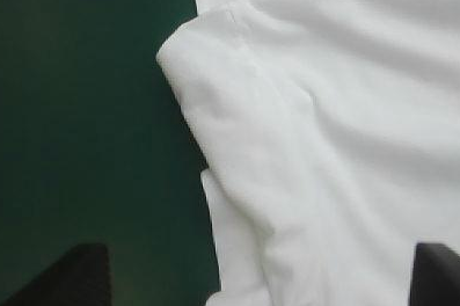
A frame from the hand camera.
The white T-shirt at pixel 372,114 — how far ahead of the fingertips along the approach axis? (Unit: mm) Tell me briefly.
236 mm along the approach axis.
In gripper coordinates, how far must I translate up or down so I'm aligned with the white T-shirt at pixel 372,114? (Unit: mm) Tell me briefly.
It's 44 mm down in the gripper's frame.
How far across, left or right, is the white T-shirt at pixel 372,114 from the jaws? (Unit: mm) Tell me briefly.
72 mm to the right, more or less.
